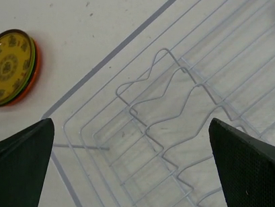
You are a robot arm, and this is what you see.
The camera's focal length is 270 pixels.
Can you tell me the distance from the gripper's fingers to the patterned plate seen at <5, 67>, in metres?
0.428
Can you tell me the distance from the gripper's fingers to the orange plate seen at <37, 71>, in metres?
0.375
